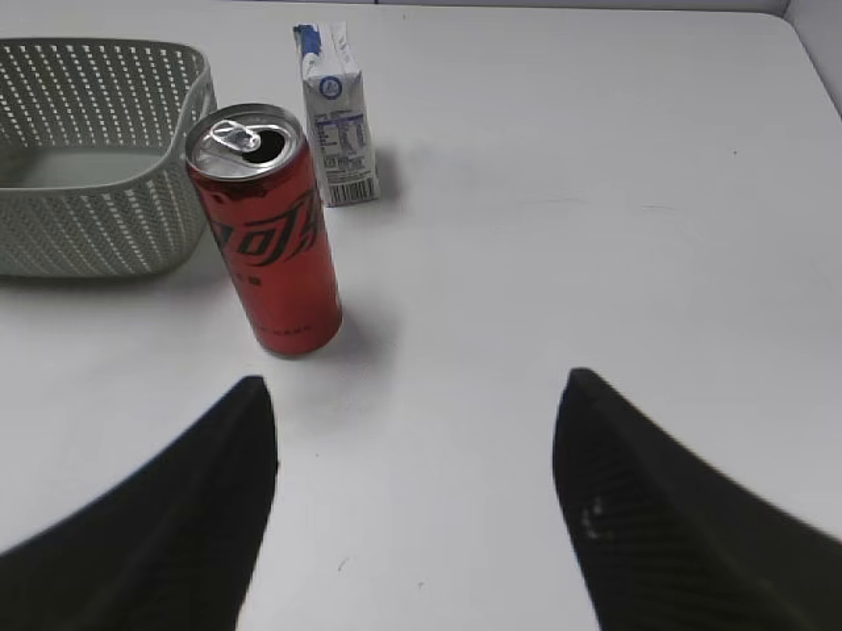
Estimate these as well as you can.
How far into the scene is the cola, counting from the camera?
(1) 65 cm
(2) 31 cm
2
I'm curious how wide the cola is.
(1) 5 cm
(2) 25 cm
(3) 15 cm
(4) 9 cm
1
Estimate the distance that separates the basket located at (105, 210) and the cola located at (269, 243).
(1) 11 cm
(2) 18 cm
1
